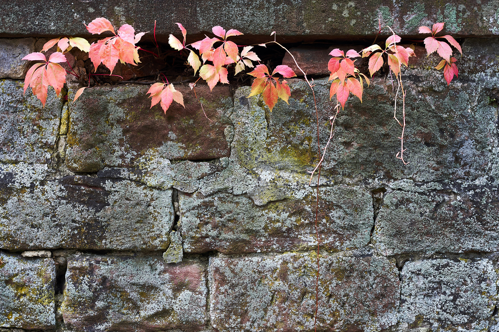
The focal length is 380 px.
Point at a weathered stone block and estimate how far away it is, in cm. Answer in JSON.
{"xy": [276, 221], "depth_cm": 103.3}
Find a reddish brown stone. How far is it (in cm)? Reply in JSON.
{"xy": [144, 127], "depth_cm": 101.6}
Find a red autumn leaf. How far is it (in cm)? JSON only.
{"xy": [270, 95], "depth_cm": 95.5}
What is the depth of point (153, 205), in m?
1.028
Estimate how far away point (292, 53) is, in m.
1.028
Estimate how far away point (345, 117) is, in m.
1.020
